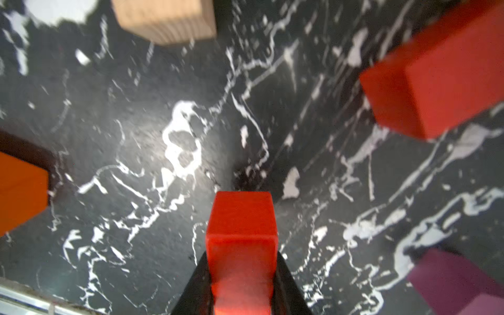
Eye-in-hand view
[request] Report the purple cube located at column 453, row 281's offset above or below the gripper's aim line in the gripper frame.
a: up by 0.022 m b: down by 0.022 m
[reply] b
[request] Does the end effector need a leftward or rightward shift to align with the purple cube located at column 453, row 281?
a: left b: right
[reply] b
